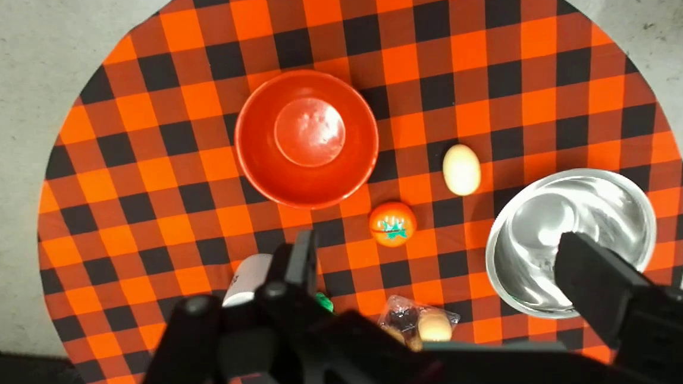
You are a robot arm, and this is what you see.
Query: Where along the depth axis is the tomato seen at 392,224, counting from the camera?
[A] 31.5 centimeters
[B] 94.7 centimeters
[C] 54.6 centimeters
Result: C
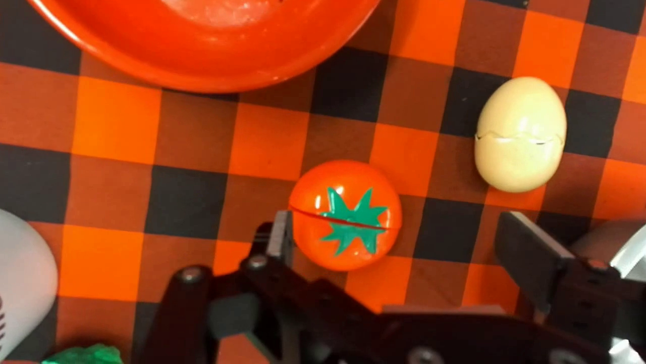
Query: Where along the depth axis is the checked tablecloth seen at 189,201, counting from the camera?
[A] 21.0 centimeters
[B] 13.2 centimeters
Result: A
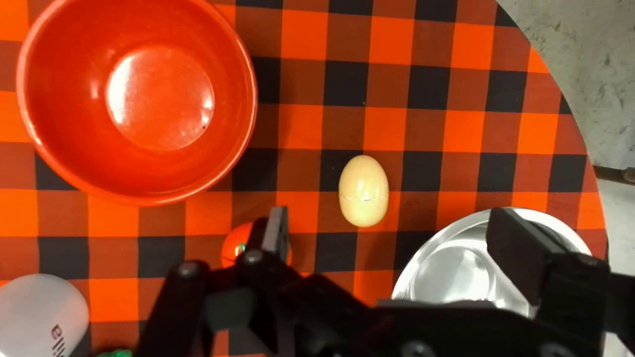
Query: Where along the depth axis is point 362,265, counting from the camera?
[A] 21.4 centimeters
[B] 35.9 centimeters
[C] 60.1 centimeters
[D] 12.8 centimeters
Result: B
